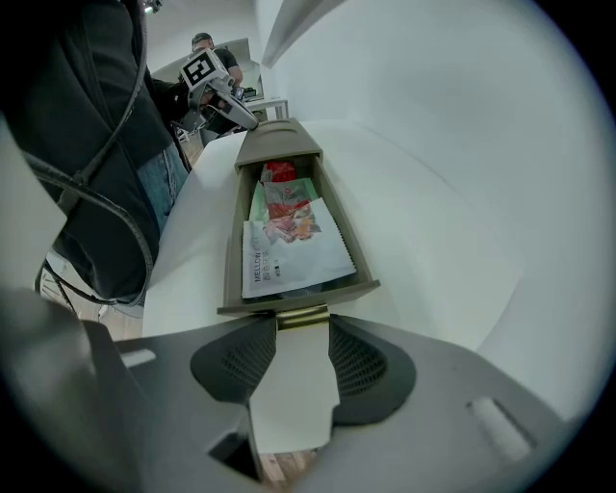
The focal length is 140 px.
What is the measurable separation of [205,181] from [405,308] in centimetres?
43.0

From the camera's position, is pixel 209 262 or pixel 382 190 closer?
pixel 209 262

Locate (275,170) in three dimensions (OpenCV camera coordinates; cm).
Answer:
(-4.1, -10.3, 18.9)

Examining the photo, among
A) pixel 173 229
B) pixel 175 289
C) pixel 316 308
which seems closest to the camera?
pixel 316 308

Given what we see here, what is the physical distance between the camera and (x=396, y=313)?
0.133 m

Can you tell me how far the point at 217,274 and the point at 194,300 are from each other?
0.045 m

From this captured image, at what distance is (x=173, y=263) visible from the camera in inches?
7.10

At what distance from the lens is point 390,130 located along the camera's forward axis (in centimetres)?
35.1

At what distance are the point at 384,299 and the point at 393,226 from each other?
0.345 feet

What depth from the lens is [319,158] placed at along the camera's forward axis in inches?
7.15

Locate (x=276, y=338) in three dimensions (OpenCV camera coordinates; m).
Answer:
(-0.029, 0.095, 0.130)

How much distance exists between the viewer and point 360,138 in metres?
0.379

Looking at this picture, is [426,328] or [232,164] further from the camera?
[232,164]

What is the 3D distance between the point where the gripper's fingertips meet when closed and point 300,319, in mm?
7

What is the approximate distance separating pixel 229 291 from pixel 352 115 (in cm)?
75.2

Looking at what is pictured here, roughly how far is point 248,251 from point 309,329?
0.098 metres

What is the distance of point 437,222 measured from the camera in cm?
18.9

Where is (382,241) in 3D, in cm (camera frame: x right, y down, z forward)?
(10.1, -0.4, 17.7)

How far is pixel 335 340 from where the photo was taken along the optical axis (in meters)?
0.095

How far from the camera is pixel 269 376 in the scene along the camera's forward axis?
109 mm

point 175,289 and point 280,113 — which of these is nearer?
point 175,289

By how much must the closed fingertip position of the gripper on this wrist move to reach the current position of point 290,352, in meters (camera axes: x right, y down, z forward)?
(-0.008, 0.053, 0.016)

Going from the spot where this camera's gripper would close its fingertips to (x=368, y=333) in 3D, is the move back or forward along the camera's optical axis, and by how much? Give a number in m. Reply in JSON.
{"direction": "back", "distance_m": 0.036}

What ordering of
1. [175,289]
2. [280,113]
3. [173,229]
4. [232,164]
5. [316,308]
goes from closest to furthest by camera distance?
1. [316,308]
2. [175,289]
3. [173,229]
4. [232,164]
5. [280,113]

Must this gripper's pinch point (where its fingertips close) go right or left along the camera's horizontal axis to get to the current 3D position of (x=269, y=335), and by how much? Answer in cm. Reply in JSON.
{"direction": "left", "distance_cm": 2.1}

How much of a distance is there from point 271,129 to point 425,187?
0.337 meters

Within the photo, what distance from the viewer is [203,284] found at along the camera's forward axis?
0.530 ft
